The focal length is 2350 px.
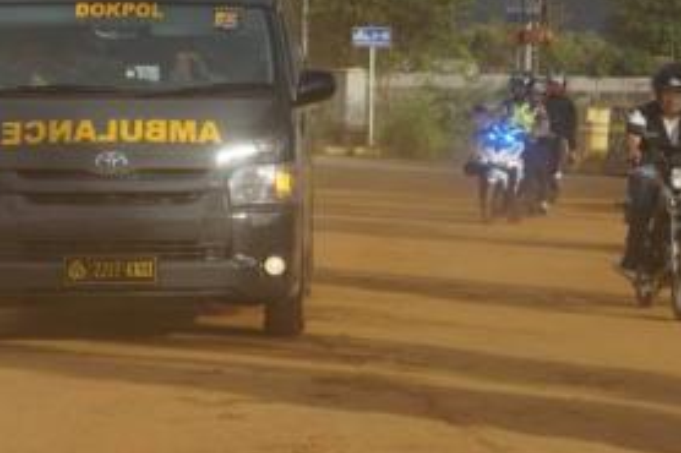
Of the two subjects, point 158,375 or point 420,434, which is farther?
point 158,375

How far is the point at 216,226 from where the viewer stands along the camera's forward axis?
12802mm

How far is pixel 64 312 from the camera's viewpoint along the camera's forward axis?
49.4 ft

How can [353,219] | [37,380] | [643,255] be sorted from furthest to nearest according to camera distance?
[353,219], [643,255], [37,380]

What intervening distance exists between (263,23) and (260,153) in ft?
3.07

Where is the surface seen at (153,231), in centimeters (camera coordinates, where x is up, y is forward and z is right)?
(-3, 1273, -101)

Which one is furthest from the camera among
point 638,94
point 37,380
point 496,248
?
point 638,94

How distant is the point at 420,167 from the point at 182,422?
33988 millimetres

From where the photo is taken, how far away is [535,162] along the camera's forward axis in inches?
1074

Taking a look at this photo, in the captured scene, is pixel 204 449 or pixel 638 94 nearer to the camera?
pixel 204 449

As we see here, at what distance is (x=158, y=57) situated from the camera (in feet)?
43.7

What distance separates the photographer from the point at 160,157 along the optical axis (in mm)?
12786

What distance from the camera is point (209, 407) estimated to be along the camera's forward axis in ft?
34.1

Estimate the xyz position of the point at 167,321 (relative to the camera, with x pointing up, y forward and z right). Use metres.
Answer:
(-0.59, 14.42, -1.06)

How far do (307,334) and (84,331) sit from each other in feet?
4.31

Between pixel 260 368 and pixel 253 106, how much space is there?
1734mm

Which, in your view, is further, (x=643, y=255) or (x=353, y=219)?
(x=353, y=219)

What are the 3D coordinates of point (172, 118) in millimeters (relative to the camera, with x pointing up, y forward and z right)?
(586, 12850, -912)

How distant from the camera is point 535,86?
28.9 m

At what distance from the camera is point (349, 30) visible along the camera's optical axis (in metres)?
63.7

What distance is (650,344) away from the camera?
44.2ft

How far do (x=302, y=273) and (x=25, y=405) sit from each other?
3.34 metres

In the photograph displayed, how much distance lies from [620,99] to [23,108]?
178 feet
